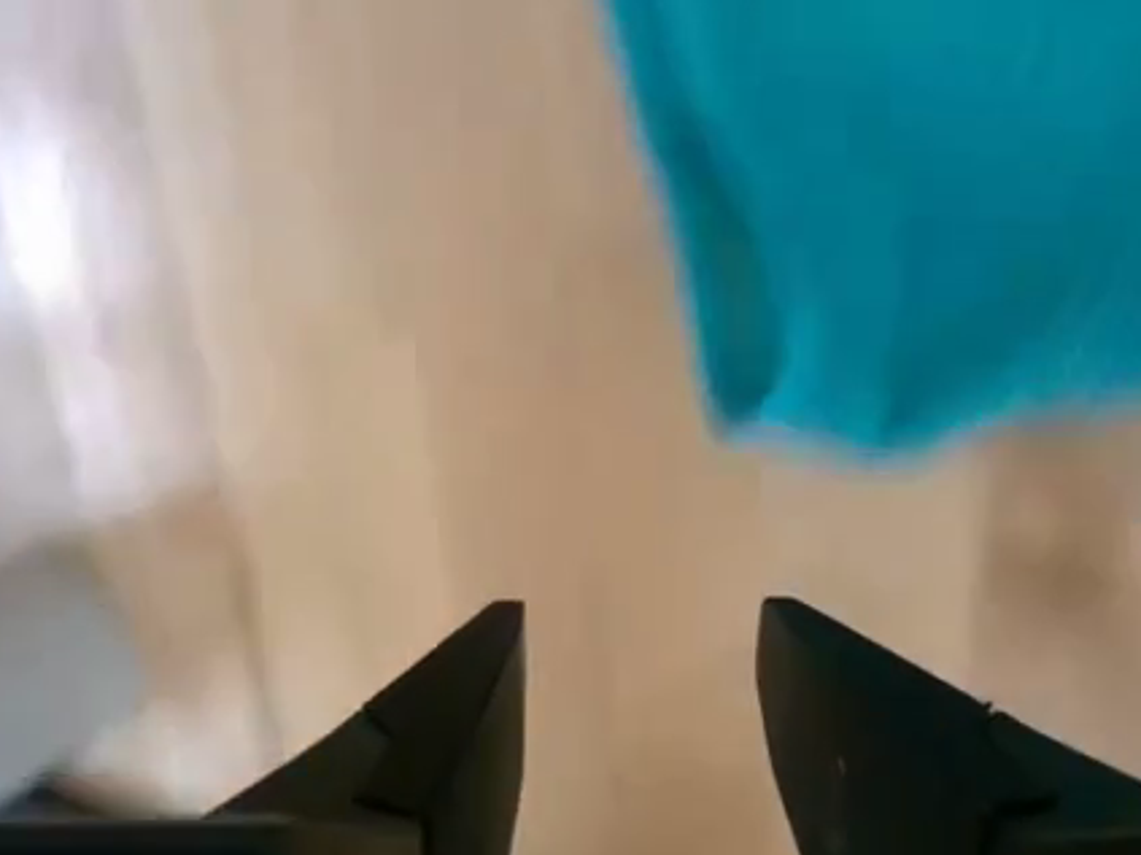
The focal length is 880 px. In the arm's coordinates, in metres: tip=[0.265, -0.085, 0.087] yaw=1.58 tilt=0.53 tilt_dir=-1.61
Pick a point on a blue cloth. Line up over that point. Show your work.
Blue cloth: at (1039, 206)
Where the gripper would land: (828, 459)
Gap right in the picture ~ 0.034 m
Gap up in the picture ~ 0.053 m
Picture right, in the arm's axes = (cos(yaw), sin(yaw)) = (cos(1.58), sin(1.58)) = (-0.009, 1.000)
Picture up, in the arm's axes = (-sin(yaw), cos(yaw)) = (-1.000, -0.009)
Move = gap right * picture right + gap up * picture up = 0.034 * (-0.009, 1.000) + 0.053 * (-1.000, -0.009) = (-0.053, 0.034) m
New position = tip + move = (0.265, -0.085) + (-0.053, 0.034) = (0.212, -0.051) m
Length of the move = sqrt((-0.053)**2 + 0.034**2) = 0.063 m
Lined up before moving (within 0.02 m)? 0.063 >= 0.02, so no
